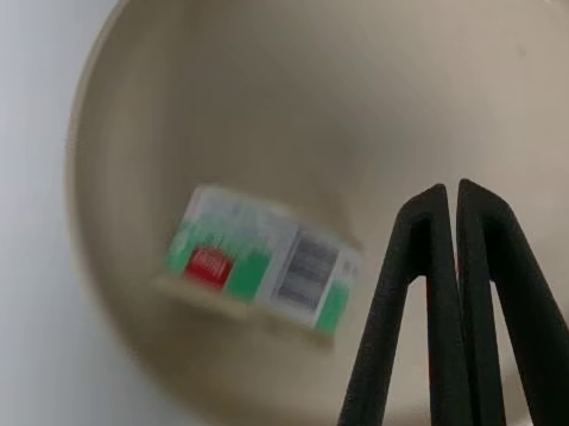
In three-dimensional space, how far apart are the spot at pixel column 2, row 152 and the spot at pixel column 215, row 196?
9.3 cm.
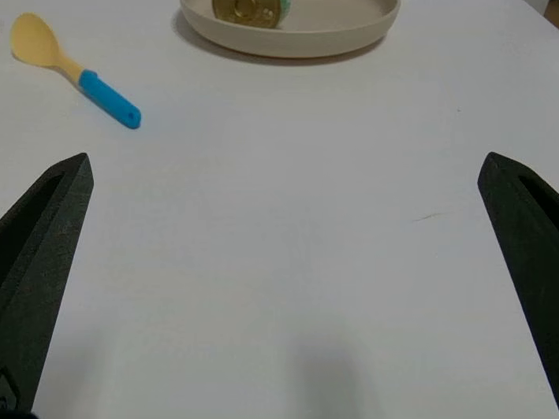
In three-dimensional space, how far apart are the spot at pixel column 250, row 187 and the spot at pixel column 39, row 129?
15.3 cm.
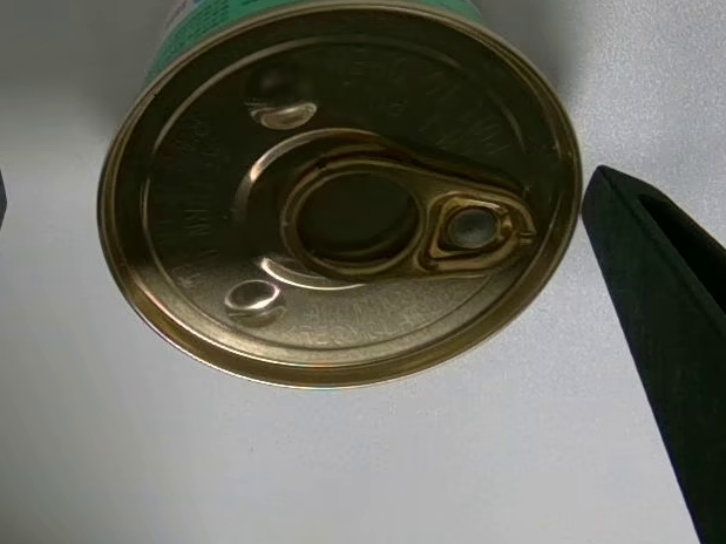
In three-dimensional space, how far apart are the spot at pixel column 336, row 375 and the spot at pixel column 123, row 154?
5.2 cm.
